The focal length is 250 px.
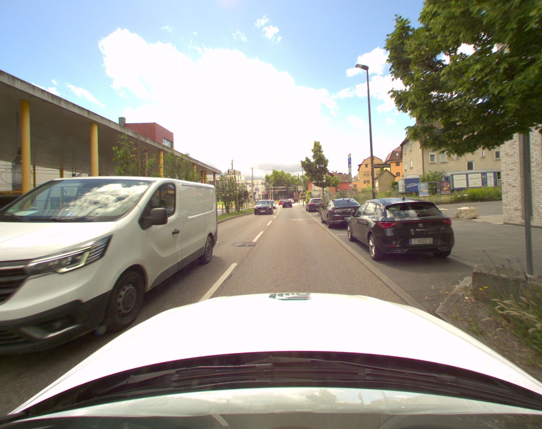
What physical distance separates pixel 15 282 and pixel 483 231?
11.8 m

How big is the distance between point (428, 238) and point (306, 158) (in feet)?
51.1

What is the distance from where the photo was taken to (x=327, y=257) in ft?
21.7

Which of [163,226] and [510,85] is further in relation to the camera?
[163,226]

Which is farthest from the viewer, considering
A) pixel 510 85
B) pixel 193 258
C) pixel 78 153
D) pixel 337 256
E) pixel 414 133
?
pixel 78 153

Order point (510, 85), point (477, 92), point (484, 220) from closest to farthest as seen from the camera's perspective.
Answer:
point (510, 85) < point (477, 92) < point (484, 220)

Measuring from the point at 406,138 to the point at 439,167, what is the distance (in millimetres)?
40095

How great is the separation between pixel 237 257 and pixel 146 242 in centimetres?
358

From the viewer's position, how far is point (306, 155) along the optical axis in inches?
788

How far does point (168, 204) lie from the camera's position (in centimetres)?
500

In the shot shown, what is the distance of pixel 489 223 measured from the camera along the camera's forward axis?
415 inches

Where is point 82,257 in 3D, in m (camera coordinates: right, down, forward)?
(-2.07, 0.46, 2.99)

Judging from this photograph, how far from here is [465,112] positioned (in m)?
2.46

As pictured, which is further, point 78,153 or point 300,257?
point 78,153

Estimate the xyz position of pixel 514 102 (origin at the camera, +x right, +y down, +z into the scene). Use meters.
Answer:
(2.01, -0.91, 1.92)

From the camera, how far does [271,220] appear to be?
18.3 m

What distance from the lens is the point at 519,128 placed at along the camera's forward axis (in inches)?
98.2

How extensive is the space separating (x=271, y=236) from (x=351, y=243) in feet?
11.1

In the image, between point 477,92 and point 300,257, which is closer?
point 477,92

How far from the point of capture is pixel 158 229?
3.91m

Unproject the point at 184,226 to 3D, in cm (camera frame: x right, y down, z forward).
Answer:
(-157, 21, 483)

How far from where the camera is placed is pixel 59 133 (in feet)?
44.3

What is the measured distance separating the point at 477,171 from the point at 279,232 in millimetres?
34254
